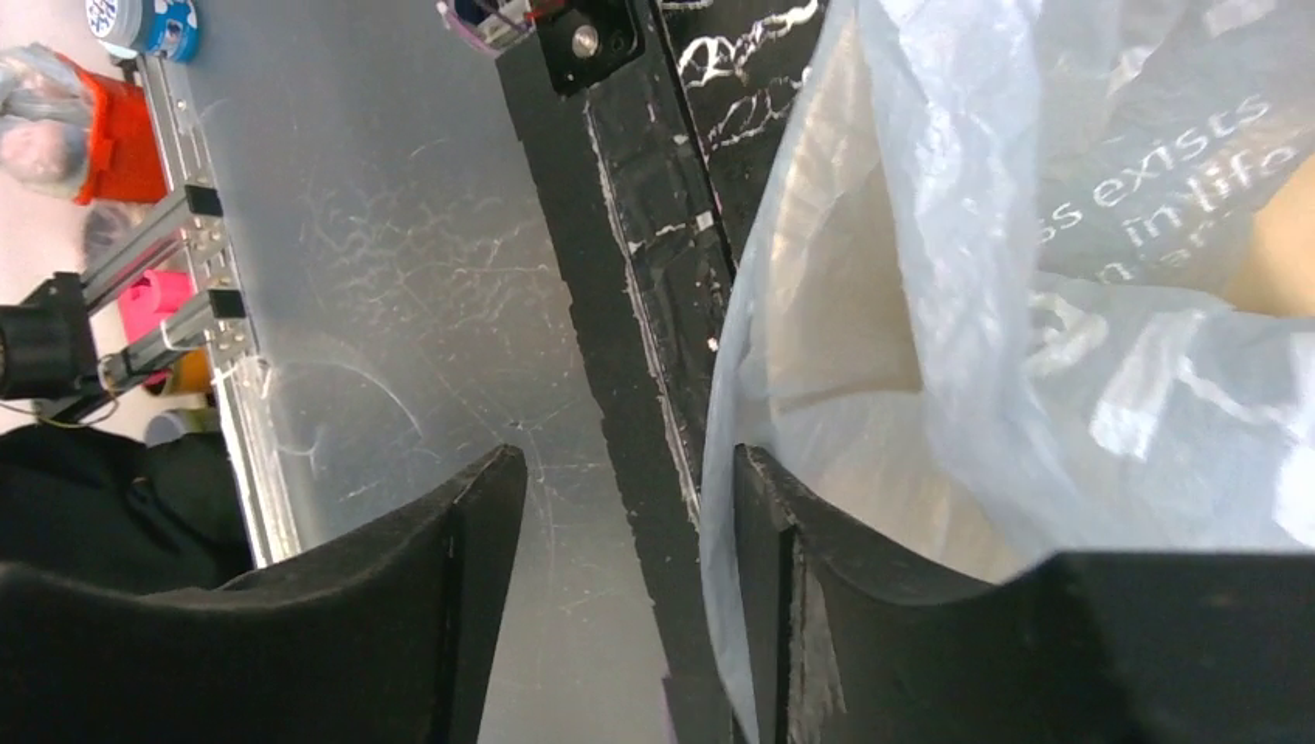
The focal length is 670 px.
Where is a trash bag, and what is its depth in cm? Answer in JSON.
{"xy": [42, 93], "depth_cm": 152.1}
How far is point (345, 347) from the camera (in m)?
0.59
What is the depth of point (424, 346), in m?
0.54
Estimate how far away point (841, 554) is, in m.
0.09
